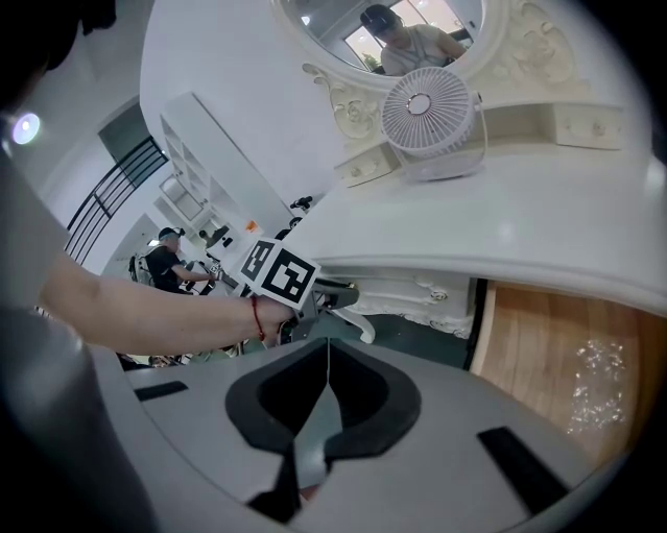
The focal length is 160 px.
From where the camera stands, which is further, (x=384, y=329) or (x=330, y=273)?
(x=384, y=329)

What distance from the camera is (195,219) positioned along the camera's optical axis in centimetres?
135.4

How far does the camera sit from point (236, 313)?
0.17 meters

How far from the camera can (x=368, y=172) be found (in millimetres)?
385

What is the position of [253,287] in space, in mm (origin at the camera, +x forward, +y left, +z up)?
(160, 88, -23)

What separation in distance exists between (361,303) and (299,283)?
0.742 ft

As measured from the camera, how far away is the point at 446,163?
184mm

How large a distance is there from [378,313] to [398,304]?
0.10 metres

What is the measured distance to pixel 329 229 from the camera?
13.26 inches

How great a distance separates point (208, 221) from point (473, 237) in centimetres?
397.1

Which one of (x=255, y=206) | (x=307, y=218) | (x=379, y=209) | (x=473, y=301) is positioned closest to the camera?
(x=473, y=301)

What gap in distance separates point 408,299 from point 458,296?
8.6 centimetres

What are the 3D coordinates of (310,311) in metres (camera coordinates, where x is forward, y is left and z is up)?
(0.203, 0.030, -0.060)

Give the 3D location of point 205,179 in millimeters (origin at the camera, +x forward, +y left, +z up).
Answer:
(857, 924, 623)

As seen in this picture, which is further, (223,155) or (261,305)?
(223,155)

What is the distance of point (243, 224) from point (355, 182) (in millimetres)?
1431

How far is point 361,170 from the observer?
38.9 cm

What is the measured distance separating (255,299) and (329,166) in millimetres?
614

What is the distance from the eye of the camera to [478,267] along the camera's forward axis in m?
0.11

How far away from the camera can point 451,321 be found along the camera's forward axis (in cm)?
23.3

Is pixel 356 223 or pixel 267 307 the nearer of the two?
pixel 267 307

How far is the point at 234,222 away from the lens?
1398 millimetres

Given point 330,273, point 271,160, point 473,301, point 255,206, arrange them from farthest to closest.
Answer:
point 255,206
point 271,160
point 330,273
point 473,301
